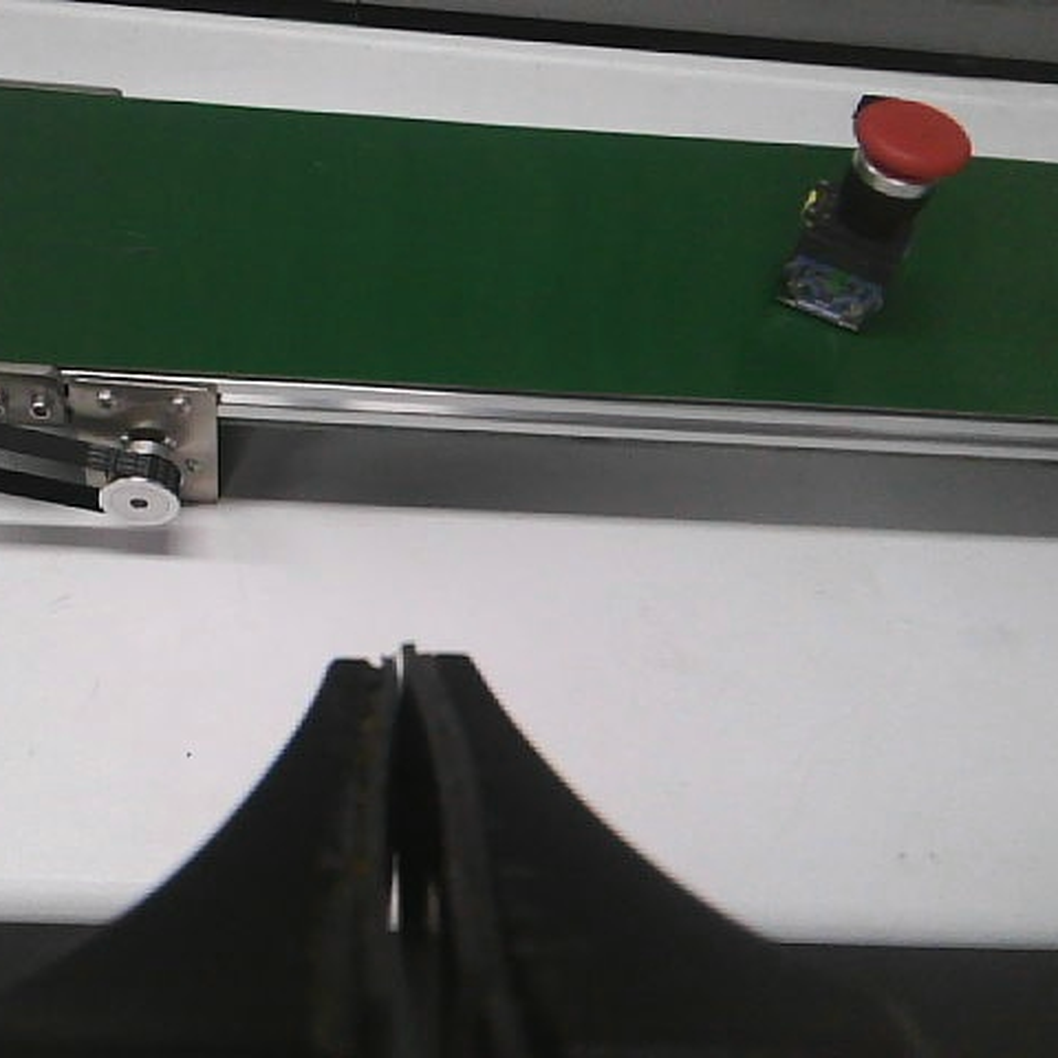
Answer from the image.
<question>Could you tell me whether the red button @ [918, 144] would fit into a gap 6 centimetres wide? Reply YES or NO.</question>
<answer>YES</answer>
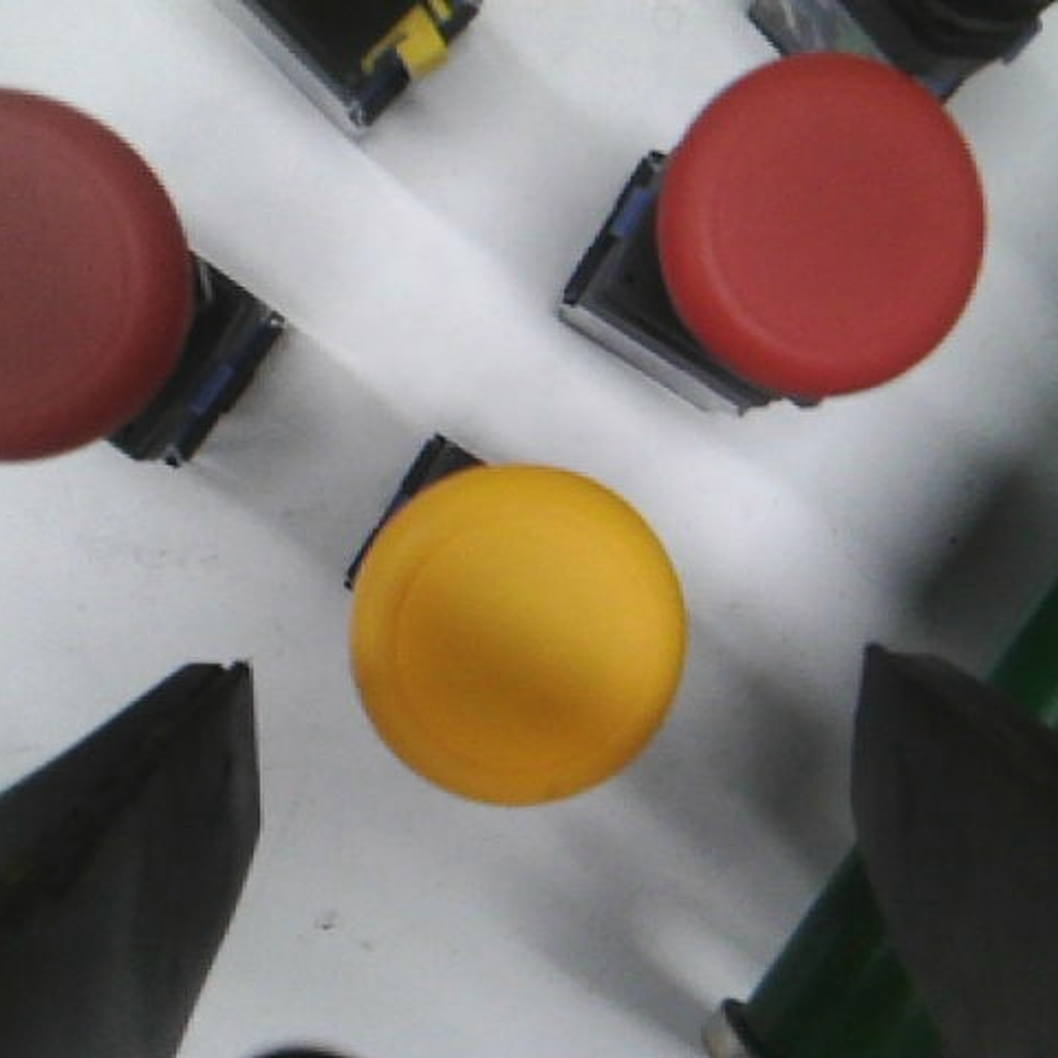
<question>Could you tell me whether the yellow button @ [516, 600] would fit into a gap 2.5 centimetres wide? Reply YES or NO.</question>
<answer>NO</answer>
